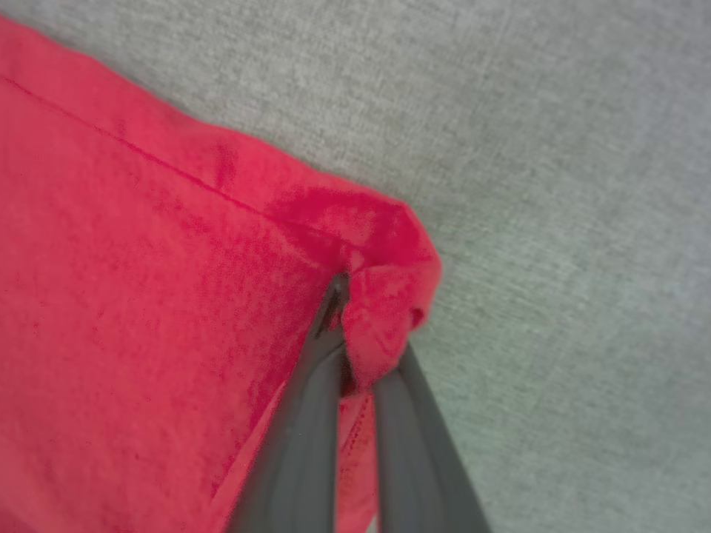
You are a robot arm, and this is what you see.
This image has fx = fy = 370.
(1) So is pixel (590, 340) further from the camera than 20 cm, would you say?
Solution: No
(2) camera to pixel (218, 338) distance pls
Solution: Approximately 9.6 cm.
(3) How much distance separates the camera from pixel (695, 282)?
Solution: 9.9 cm from the camera.
